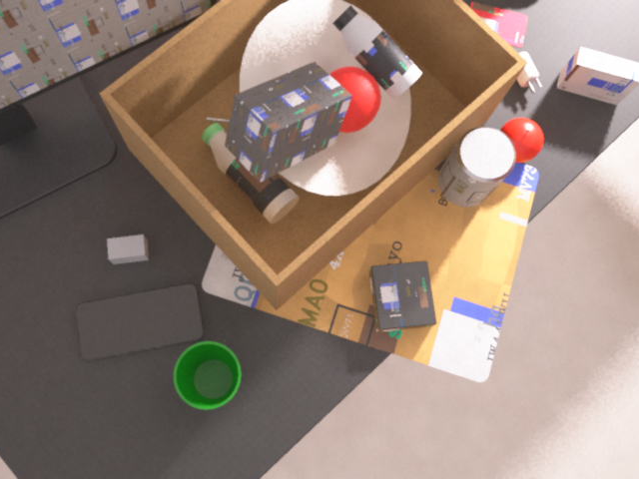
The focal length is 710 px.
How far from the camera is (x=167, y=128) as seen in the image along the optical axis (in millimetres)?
970

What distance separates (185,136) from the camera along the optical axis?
3.178 feet

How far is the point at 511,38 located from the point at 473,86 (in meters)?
0.147

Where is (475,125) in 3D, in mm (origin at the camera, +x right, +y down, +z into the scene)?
(207, -152, 942)

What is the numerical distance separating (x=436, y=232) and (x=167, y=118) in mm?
396

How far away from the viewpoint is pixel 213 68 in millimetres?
939

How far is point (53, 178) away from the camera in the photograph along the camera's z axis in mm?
936

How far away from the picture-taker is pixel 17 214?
3.053ft

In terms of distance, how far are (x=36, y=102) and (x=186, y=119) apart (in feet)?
0.672

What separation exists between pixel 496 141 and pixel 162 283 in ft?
1.516

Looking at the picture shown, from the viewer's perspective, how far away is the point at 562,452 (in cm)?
174.9

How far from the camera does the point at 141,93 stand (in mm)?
850

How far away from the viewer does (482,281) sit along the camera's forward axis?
37.22 inches

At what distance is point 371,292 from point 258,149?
27.3 centimetres

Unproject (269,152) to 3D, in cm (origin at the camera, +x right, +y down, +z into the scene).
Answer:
(-5.4, -9.3, 75.2)

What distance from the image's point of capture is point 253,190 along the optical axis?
90.8cm

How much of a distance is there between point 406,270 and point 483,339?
0.136 m

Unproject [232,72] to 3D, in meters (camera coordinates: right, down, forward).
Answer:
(-0.123, -0.235, 0.992)
